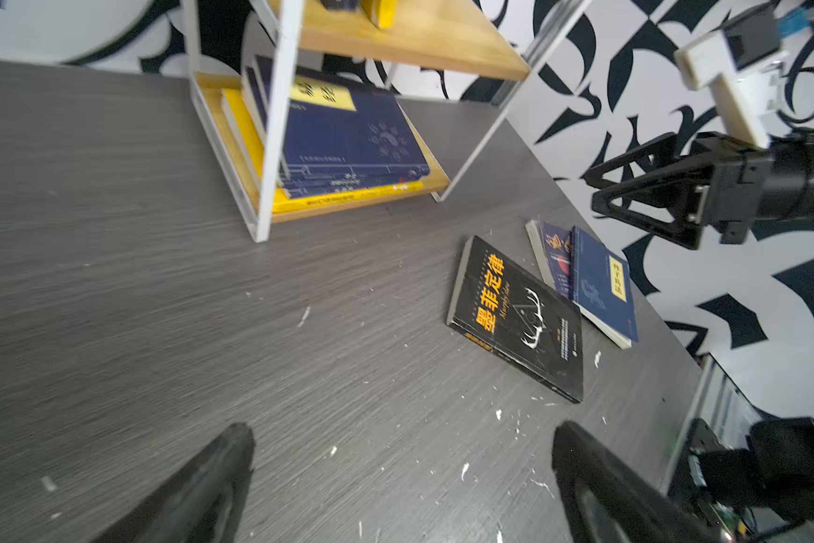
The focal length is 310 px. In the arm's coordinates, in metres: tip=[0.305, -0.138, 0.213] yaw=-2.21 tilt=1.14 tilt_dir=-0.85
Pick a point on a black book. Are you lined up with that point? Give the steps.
Black book: at (509, 313)
Spot straight below the gripper: (289, 484)
Offset right in the picture ≈ 0.255 m
Offset up in the picture ≈ 0.187 m
Picture right, in the arm's axes = (cos(yaw), sin(yaw)) = (cos(-2.21), sin(-2.21)) = (-0.597, -0.803)
Picture up, in the arm's axes = (-sin(yaw), cos(yaw)) = (0.803, -0.597)
Move = offset right × picture right + offset up × picture up = 0.255 × (-0.597, -0.803) + 0.187 × (0.803, -0.597) = (-0.002, -0.316) m
New position = tip + move = (0.305, -0.138) + (-0.002, -0.316) = (0.303, -0.454) m
Length of the move = √((-0.002)² + (-0.316)²) = 0.316 m
Lined up (within 0.02 m)? 0.316 ≥ 0.02, so no
